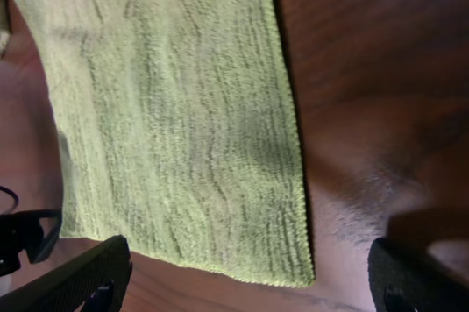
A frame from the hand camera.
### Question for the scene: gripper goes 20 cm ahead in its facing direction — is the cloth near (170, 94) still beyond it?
No.

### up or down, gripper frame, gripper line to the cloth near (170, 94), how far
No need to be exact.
3 cm up.

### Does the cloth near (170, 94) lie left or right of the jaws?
Left.

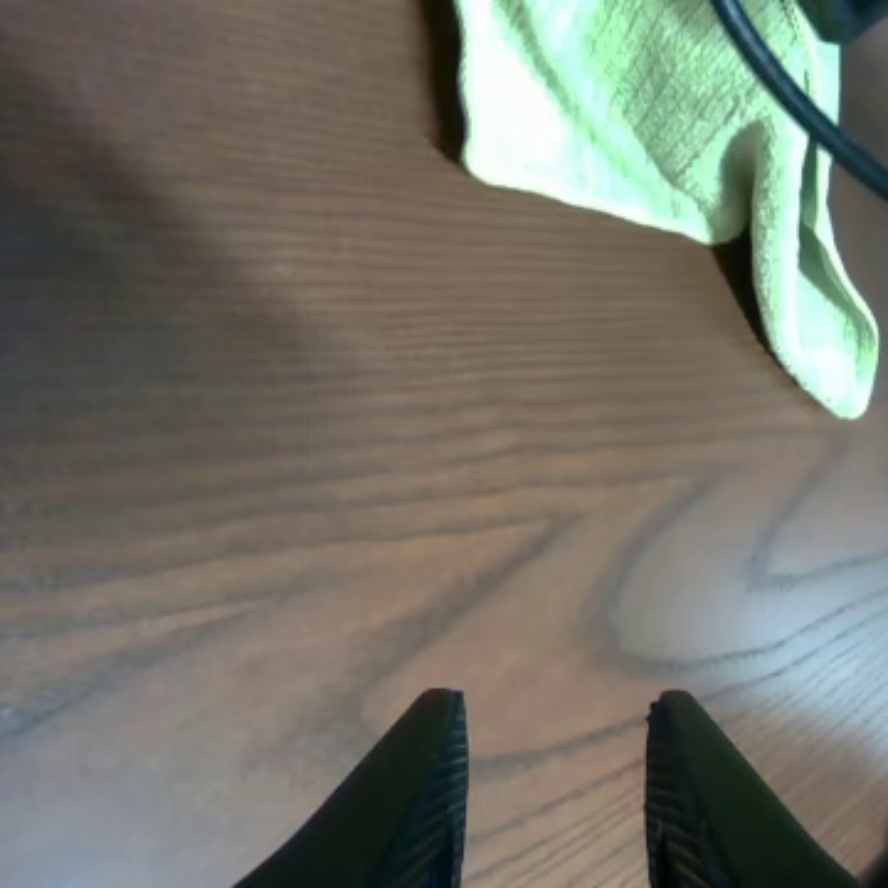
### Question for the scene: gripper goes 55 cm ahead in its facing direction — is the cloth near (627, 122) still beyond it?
No.

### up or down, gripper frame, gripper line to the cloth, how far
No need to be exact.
5 cm up.

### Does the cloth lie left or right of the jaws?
Right.

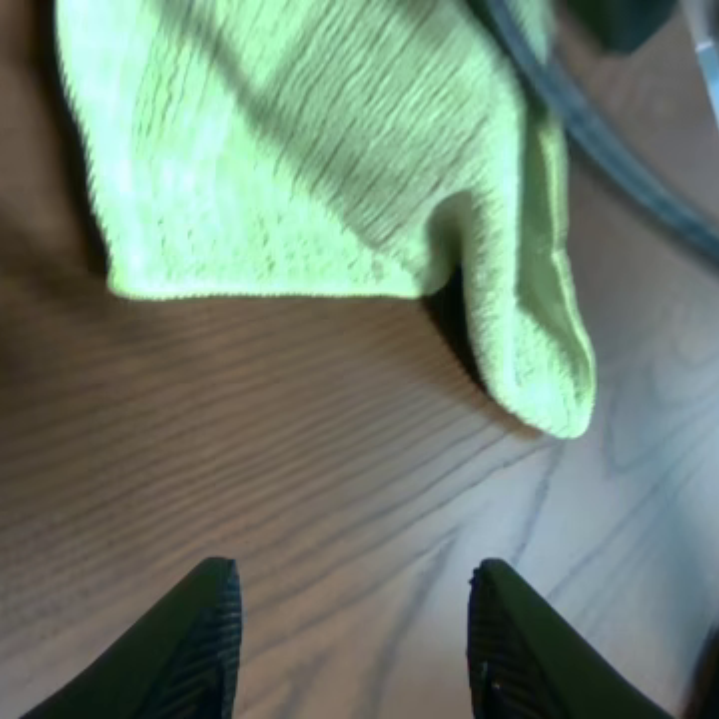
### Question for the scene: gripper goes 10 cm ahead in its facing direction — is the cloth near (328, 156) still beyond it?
Yes.

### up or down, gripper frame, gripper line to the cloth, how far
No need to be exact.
4 cm up.

